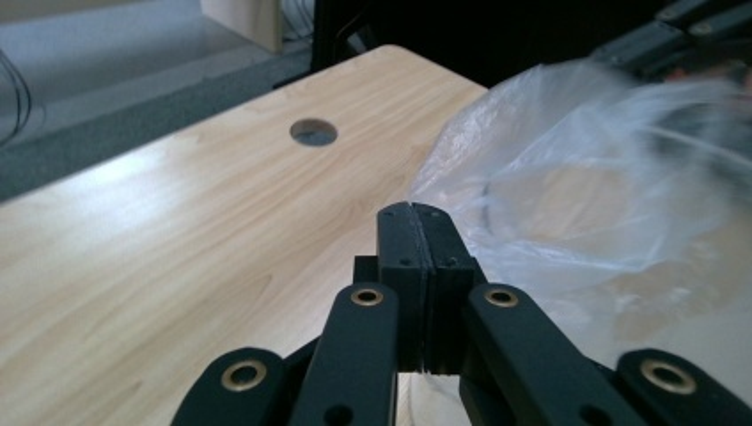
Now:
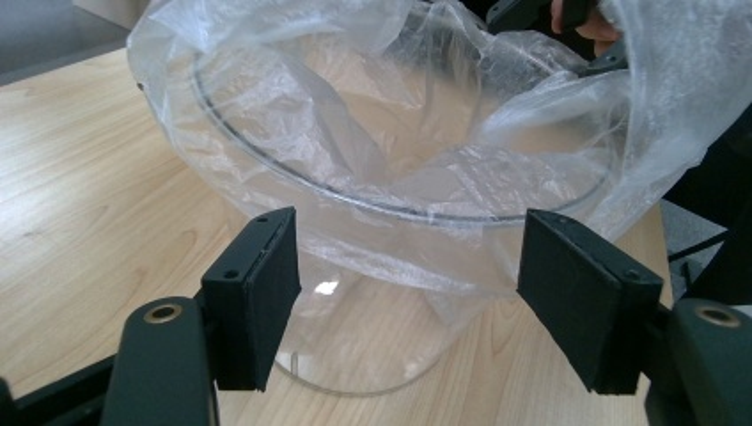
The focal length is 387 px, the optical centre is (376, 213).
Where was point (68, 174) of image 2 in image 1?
[235, 235]
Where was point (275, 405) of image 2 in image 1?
out of view
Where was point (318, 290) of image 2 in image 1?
hidden
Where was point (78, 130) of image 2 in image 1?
[242, 184]
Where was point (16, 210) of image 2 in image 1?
[195, 272]
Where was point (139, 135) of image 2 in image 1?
[295, 193]
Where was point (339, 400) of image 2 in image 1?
out of view
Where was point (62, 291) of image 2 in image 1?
hidden
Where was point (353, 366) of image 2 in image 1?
out of view
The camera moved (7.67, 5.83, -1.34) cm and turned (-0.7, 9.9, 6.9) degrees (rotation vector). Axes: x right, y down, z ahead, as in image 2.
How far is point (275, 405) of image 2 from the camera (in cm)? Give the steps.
Match in image 1: out of view, so can't triangulate
Estimated depth ≈ 20.5 cm
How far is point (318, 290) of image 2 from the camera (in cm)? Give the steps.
Match in image 1: hidden, so can't triangulate
Estimated depth ≈ 25.9 cm
